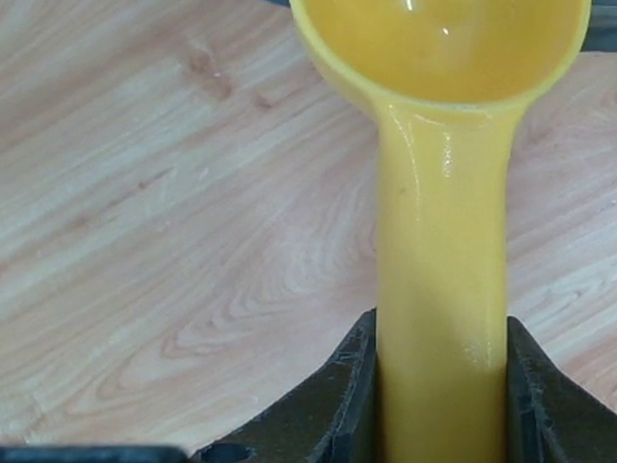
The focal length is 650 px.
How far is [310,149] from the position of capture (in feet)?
1.166

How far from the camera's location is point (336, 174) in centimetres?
35.6

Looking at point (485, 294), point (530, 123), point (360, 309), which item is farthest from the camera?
point (360, 309)

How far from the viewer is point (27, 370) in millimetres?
389

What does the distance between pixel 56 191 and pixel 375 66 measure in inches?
11.25

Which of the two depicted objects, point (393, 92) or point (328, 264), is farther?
point (328, 264)

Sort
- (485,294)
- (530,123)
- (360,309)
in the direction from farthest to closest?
1. (360,309)
2. (530,123)
3. (485,294)

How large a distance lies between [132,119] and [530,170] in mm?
212

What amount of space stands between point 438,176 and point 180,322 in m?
0.286

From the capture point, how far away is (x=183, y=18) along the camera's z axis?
1.156 ft

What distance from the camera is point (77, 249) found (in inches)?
14.82

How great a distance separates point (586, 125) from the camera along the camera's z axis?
1.107 feet

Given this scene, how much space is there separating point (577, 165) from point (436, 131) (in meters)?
0.262

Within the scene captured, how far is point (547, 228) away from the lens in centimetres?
34.8

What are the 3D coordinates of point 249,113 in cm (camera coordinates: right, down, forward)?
(-2.9, -6.2, 35.6)

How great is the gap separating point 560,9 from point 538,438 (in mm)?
86

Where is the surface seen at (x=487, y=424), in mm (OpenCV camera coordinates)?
(30, 33, 107)

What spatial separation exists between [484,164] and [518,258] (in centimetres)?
25.7

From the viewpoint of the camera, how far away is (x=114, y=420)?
1.277 ft

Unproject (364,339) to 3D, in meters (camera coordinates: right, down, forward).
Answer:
(0.011, 0.021, 0.125)

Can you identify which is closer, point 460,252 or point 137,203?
point 460,252

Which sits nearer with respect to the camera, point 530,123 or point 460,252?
point 460,252

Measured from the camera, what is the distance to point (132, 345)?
38.1 cm
